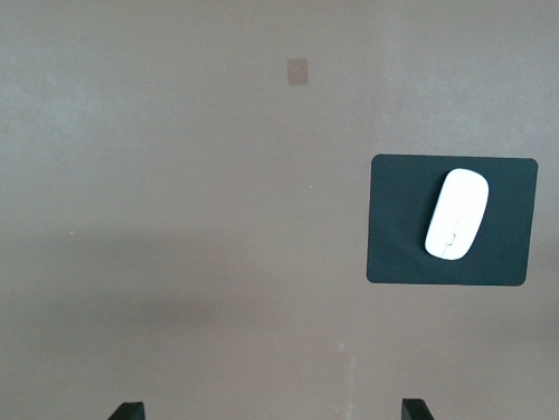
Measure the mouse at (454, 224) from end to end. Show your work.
Real span: about 11.1 cm
Edge pixels: (443, 258), (472, 171)
Apparent span = sqrt((472 - 443)^2 + (258 - 171)^2) = 92 px
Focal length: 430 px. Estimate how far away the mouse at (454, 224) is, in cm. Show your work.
Depth = focal length * real span / apparent span = 430 * 11.1 / 92 = 51.9 cm
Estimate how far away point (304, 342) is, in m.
0.57
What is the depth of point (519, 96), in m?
0.52
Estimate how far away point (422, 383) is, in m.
0.58
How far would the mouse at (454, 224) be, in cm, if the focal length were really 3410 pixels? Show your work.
Depth = focal length * real span / apparent span = 3410 * 11.1 / 92 = 411.4 cm
